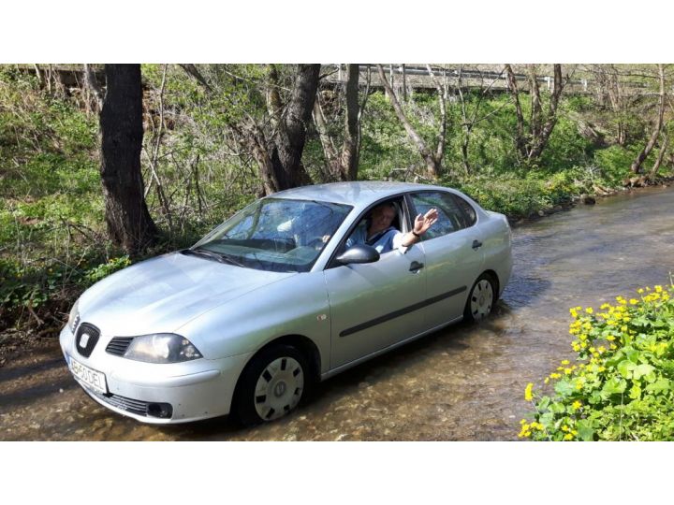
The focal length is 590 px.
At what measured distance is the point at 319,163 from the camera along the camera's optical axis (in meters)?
13.2

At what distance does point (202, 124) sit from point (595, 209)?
1070cm

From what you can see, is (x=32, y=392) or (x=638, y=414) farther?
(x=32, y=392)

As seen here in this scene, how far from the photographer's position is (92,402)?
483 cm

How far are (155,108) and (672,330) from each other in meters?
10.8

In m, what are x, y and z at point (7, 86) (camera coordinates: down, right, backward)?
(-3.89, -7.72, -13.80)

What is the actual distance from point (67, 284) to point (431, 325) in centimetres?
409

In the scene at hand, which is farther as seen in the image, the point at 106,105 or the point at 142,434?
the point at 106,105

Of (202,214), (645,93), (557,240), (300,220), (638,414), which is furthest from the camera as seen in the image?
(645,93)

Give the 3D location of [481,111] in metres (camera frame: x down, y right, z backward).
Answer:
(-5.20, 5.34, -21.75)

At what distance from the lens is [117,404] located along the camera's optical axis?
3.90m

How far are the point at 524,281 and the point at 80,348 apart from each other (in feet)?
20.0

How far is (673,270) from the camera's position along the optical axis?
8.61m

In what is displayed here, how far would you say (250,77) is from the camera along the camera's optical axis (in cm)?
1073

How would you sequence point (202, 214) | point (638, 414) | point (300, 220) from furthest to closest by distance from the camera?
point (202, 214) > point (300, 220) > point (638, 414)

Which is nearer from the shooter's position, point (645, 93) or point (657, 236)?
point (657, 236)

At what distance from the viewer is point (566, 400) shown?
3287 millimetres

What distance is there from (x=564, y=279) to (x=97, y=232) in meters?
6.48

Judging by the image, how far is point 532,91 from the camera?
19.5 m

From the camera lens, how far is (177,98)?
10156 millimetres

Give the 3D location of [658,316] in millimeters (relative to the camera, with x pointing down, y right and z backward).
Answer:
(416, 2086, -3824)

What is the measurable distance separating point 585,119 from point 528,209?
10573 millimetres

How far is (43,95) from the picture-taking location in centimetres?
1465
